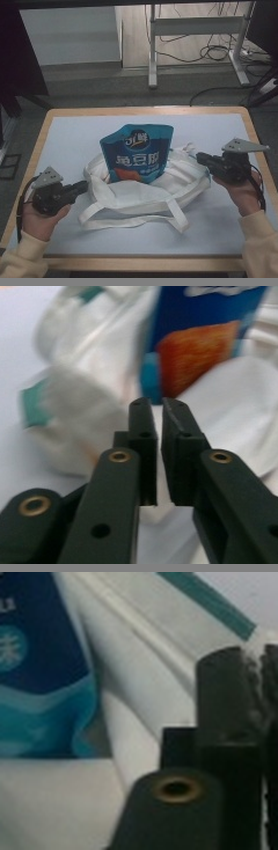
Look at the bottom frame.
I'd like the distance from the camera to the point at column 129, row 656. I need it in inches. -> It's about 8.9 in away.
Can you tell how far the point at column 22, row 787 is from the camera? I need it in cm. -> The point at column 22, row 787 sits about 22.6 cm away.
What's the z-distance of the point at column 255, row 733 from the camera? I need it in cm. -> I'd estimate 8.1 cm.
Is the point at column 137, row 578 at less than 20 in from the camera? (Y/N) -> Y
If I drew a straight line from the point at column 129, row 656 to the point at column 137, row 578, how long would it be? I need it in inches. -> The distance is about 1.3 in.
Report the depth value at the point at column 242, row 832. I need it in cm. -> The depth is 8.2 cm.
